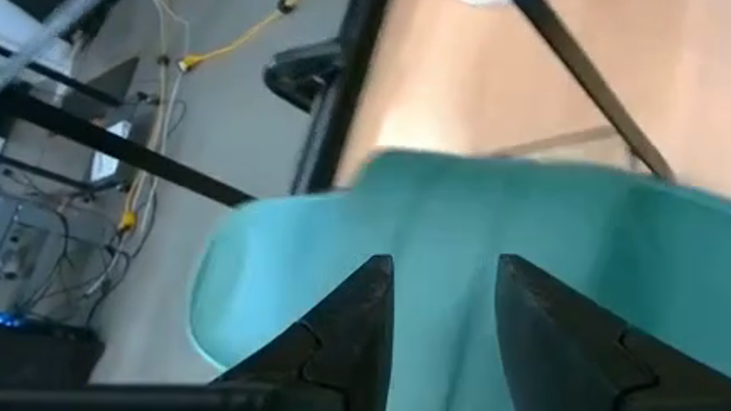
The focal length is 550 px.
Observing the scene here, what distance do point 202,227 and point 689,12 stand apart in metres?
2.01

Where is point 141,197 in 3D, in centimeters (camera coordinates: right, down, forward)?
(-102.4, -4.2, 257.3)

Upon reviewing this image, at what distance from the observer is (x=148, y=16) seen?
3615 mm

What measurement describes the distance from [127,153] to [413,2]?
18.8cm

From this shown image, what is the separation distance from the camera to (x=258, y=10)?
2694mm

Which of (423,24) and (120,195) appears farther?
(120,195)

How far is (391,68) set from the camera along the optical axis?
0.33m

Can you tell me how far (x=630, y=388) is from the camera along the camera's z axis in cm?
5.7

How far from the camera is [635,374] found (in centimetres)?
5.9

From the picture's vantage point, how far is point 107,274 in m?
2.52

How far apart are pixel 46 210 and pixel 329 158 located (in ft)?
8.44

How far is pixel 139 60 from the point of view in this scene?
11.087 ft

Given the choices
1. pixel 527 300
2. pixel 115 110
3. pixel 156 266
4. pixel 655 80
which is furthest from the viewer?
pixel 115 110

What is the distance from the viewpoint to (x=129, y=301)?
2.28 metres

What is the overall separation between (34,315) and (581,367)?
2.71 meters

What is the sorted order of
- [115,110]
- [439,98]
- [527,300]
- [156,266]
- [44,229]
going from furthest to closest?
[115,110] → [44,229] → [156,266] → [439,98] → [527,300]

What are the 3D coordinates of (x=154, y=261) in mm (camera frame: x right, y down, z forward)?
(-837, 221, 2247)

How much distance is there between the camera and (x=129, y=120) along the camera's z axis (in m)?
2.84

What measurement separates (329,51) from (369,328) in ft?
0.95

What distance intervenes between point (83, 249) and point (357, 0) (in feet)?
8.51

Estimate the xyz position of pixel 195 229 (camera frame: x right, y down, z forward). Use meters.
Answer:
(-0.633, 0.086, 2.096)

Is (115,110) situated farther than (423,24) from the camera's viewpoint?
Yes
